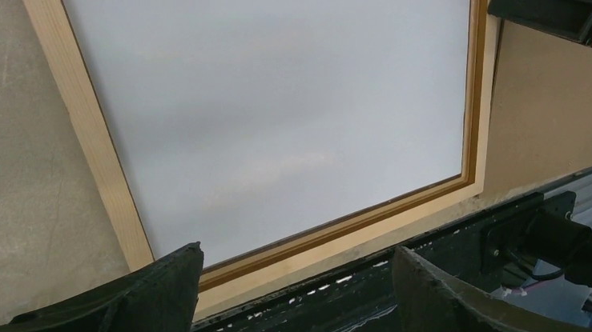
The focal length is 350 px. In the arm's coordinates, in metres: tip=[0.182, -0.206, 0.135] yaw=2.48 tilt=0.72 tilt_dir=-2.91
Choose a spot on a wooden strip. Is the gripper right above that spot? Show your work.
Wooden strip: at (50, 22)
Going straight down, the gripper lands at: (223, 184)
Offset right in the image ≈ -0.083 m
Offset up in the image ≈ 0.097 m
Image right, in the arm's axes = (cos(yaw), sin(yaw)) = (cos(2.48), sin(2.48)) = (-0.789, 0.614)
Image up, in the arm's axes = (-sin(yaw), cos(yaw)) = (-0.614, -0.789)
Move = offset right · image right + offset up · image up = -0.083 · (-0.789, 0.614) + 0.097 · (-0.614, -0.789) = (0.006, -0.127) m
Goal = tip + move = (0.182, -0.206) + (0.006, -0.127) = (0.188, -0.333) m
Distance to move = √(0.006² + (-0.127)²) = 0.127 m
Lined up (within 0.02 m)? 0.127 ≥ 0.02, so no
